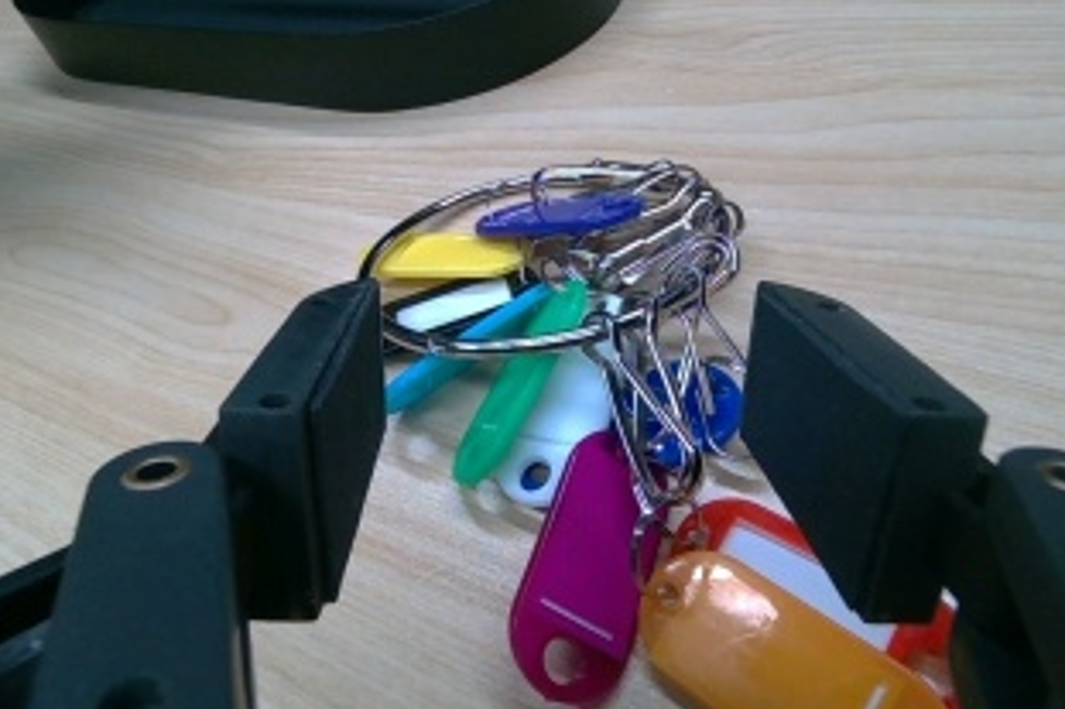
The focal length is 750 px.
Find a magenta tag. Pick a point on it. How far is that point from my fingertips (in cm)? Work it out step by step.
Where the fingertips would meet: at (564, 354), depth ≈ 11.2 cm
Magenta tag: at (573, 607), depth ≈ 12.0 cm
Forward = object depth - fingertip depth = 12.0 - 11.2 = 0.8 cm
Right of the fingertips ≈ 0.2 cm
Down from the fingertips ≈ 4.1 cm
Total distance = √(forward² + right² + down²) = √(0.8² + 0.2² + 4.1²) = 4.2 cm
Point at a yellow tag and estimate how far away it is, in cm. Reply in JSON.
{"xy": [443, 255], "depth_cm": 19.1}
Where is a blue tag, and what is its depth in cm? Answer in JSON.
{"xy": [583, 214], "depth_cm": 17.7}
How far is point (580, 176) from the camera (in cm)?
20.3
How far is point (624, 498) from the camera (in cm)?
13.1
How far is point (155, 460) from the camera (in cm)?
6.9
